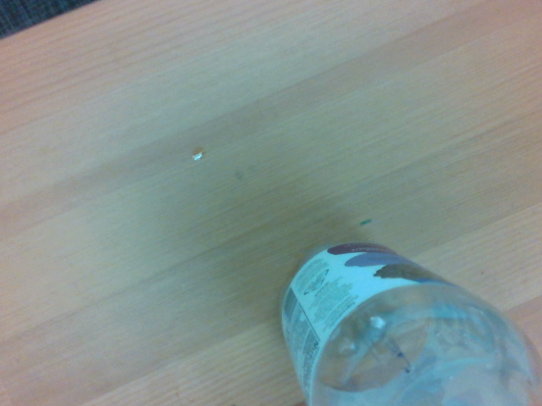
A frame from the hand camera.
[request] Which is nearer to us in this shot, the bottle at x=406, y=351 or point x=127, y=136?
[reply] the bottle at x=406, y=351
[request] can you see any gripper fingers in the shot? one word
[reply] No
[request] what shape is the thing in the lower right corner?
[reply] It's roughly cylindrical.
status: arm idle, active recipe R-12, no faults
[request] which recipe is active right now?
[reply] The active recipe is R-12.
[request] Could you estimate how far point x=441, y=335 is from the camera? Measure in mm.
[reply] roughly 163 mm
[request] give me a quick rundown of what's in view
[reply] A light wooden surface fills most of the view, with a clear bottle with a printed label at the lower right. A couple of tiny specks lie on the wood, and something dark blue-grey shows in the top left corner.
